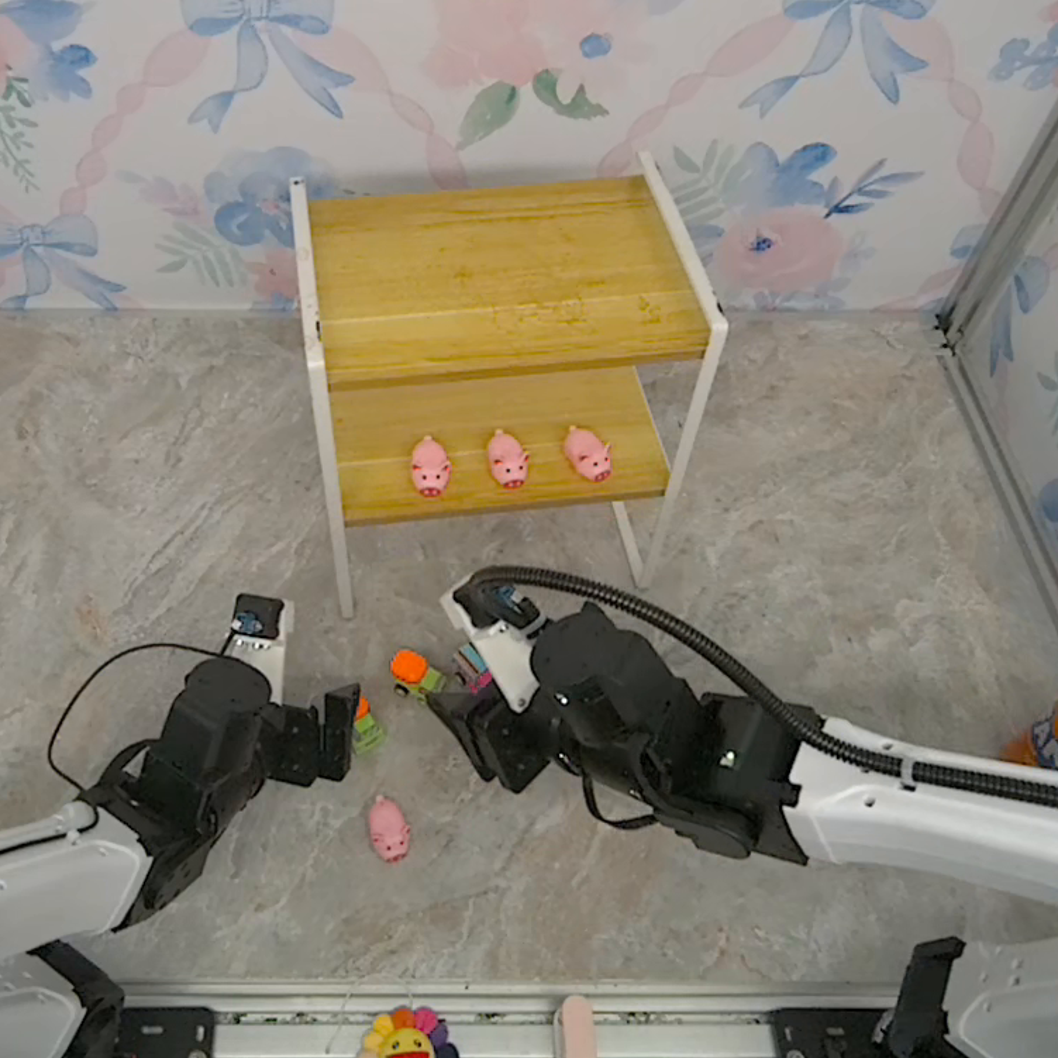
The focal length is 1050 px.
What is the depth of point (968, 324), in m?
1.227
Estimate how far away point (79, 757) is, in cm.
90.3
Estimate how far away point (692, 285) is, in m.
0.755
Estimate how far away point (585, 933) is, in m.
0.817
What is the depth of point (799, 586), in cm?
100.4
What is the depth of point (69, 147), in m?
1.083
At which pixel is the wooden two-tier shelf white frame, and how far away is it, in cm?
(461, 319), 76.8 cm
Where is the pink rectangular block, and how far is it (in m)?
(579, 1013), 0.753 m
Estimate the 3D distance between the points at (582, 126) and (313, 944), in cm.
79.0
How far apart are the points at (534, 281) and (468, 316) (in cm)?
6.3
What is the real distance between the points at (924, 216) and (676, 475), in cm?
52.2
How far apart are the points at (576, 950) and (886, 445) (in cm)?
61.6
